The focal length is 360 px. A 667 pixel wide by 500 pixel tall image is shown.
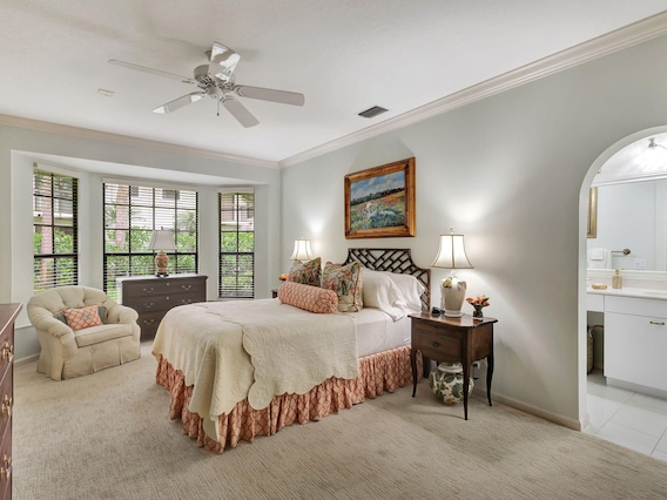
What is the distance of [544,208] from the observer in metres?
2.91

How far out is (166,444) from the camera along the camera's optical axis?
2598mm

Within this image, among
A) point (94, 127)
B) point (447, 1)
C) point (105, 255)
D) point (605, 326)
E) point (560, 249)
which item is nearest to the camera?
point (447, 1)

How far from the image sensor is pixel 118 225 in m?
5.81

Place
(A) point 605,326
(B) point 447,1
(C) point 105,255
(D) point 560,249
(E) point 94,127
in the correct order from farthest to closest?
(C) point 105,255 > (E) point 94,127 > (A) point 605,326 > (D) point 560,249 > (B) point 447,1

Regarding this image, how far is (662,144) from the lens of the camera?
338 cm

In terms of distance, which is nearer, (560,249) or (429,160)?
(560,249)

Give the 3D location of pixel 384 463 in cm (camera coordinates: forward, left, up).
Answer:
(232, -33, -138)

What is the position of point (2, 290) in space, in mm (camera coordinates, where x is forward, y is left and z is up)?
(4230, 3745, -459)

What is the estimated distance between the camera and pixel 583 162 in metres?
2.68

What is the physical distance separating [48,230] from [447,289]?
5175 mm

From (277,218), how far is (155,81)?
3405mm

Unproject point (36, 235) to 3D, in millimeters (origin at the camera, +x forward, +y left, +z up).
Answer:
(4815, 3836, 192)

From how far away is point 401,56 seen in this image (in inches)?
109

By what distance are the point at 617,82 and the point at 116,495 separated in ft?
13.6

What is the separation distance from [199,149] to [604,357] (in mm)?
5787

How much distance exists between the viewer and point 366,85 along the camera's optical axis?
129 inches

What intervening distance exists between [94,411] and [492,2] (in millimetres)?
4251

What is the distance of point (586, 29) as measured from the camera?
7.91ft

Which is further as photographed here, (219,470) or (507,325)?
(507,325)

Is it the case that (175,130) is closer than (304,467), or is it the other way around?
(304,467)

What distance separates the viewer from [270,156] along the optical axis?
19.6ft

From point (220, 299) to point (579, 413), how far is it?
547 centimetres
